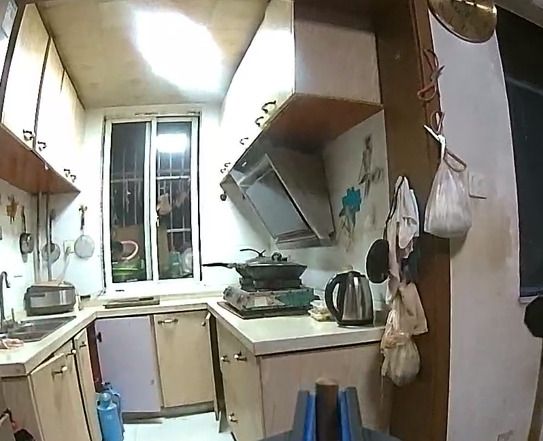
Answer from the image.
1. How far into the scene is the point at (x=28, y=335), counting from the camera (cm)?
I'd say 166.2 cm.
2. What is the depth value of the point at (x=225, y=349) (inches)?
It's roughly 81.6 in from the lens.
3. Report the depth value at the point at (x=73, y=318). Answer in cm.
The point at (x=73, y=318) sits about 223.8 cm away.
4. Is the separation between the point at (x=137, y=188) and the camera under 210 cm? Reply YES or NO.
NO
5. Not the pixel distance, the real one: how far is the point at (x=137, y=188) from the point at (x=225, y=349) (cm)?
approx 172.9 cm
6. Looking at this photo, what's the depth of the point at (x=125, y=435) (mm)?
Looks like 2313 mm.
